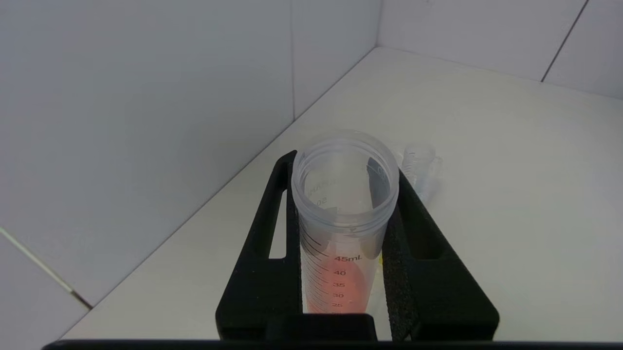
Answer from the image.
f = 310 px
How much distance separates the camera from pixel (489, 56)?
69.0 centimetres

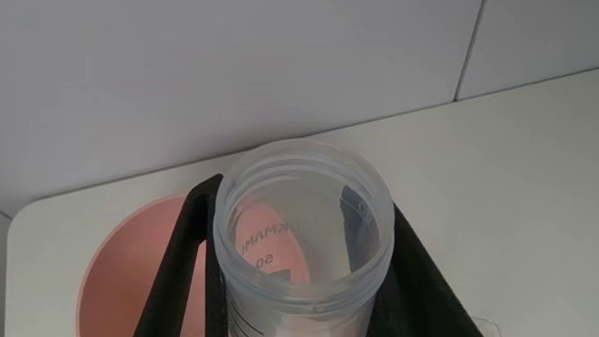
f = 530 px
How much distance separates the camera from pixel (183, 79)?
34.3 centimetres

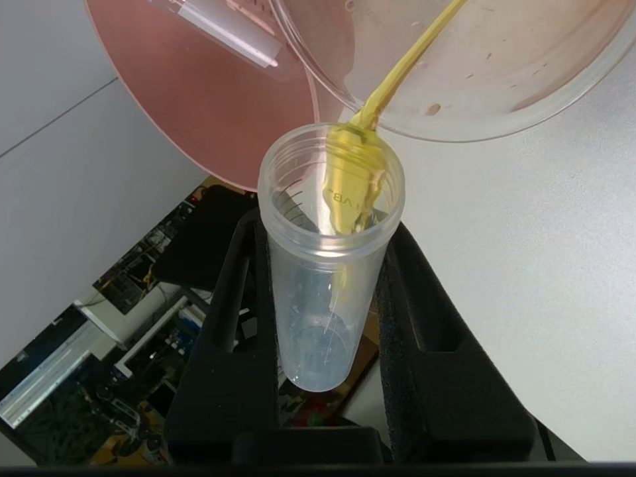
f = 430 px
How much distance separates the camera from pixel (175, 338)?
262.8 centimetres

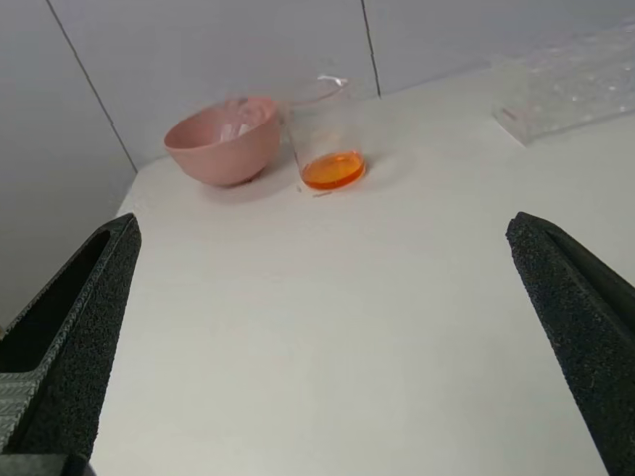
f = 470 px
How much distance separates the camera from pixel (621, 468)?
8.1 centimetres

